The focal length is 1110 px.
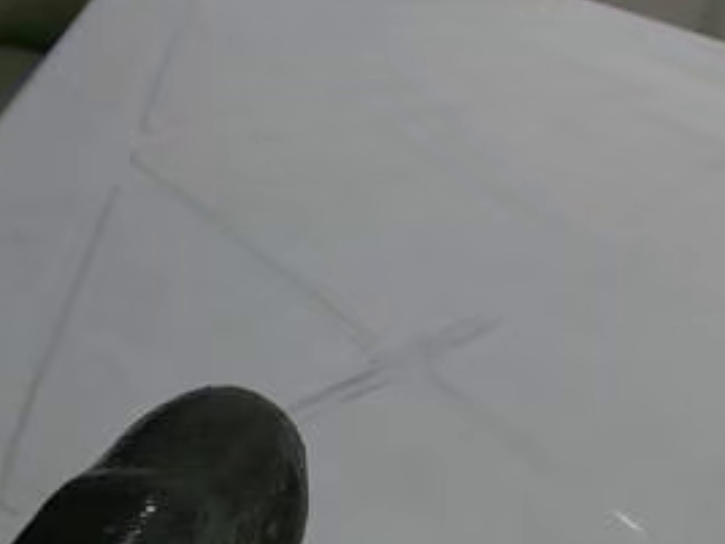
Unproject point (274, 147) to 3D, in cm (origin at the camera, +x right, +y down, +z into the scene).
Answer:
(-2.6, -3.8, 35.8)

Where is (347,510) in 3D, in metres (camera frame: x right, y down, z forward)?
(-0.002, 0.042, 0.193)

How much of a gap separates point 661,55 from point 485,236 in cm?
44.6

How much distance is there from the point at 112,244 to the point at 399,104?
0.198 meters

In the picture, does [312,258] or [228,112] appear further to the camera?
[228,112]

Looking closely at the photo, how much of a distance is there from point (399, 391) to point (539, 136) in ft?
0.793

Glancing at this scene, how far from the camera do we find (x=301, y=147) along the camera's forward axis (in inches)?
14.38

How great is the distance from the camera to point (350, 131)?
0.394 m

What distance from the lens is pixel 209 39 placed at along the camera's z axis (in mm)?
454

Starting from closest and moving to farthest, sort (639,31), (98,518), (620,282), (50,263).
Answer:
(98,518), (50,263), (620,282), (639,31)

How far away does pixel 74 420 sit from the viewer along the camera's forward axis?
19.9 centimetres

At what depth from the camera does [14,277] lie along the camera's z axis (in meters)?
0.242

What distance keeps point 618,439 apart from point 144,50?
25.3 cm

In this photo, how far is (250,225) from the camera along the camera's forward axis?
0.974 feet

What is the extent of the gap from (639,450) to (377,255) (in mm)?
96

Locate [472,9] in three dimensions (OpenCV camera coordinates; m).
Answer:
(0.069, -0.159, 0.681)

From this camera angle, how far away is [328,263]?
0.943ft

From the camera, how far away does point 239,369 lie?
229 mm

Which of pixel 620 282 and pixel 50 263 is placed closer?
pixel 50 263

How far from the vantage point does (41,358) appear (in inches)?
8.47

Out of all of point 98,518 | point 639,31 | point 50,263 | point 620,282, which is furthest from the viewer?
point 639,31

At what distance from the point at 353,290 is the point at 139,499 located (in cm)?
19.9
